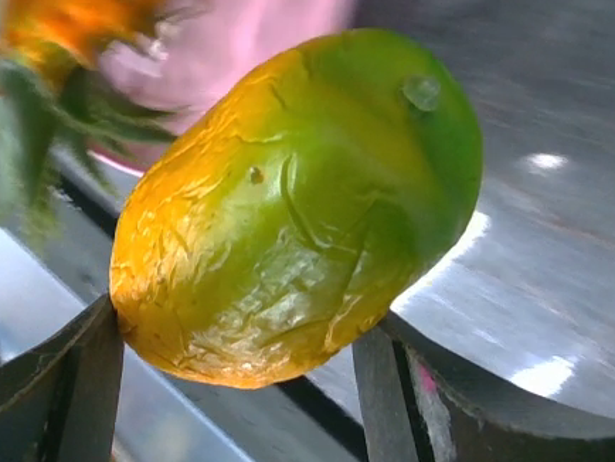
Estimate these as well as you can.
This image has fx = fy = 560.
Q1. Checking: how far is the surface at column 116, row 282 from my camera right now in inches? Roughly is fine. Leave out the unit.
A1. 5

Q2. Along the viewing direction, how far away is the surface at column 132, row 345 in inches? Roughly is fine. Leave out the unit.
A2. 5

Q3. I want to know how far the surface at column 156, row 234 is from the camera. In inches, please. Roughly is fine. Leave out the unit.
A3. 4

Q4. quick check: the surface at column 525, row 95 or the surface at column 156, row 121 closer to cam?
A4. surface at column 525, row 95

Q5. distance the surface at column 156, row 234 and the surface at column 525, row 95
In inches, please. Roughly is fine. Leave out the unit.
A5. 4

